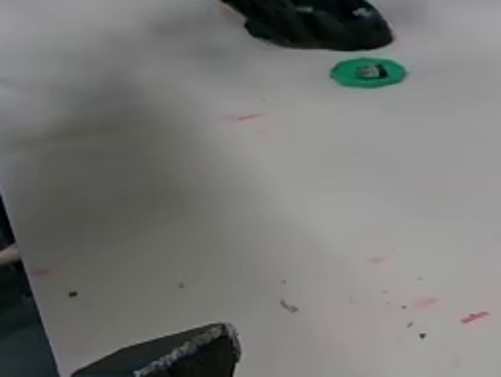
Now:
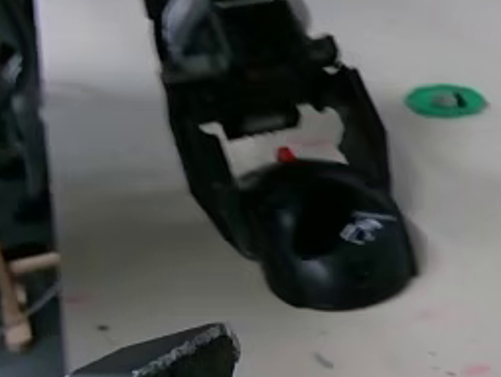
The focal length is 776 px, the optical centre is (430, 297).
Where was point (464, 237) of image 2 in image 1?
[401, 191]
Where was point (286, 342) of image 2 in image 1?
[248, 292]
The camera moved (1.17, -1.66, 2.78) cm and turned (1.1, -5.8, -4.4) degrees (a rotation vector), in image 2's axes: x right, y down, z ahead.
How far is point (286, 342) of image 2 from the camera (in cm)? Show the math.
Same point in image 1: (248, 292)
Lens distortion: small
Without the rotation = (248, 292) rotated by (-1.1, 5.8, 4.4) degrees = (329, 296)
Parallax in y = 296 − 342 = -46 px
Pixels from centre = 296 − 297 = -1 px
Depth = (focal length × move down − pixels from centre × move ahead) / parallax = (776 × (-1.66) − (-1) × 2.78) / (-46) = (-1288.16 − (-2.78)) / (-46) = -1285.38 / (-46) = 27.9 cm
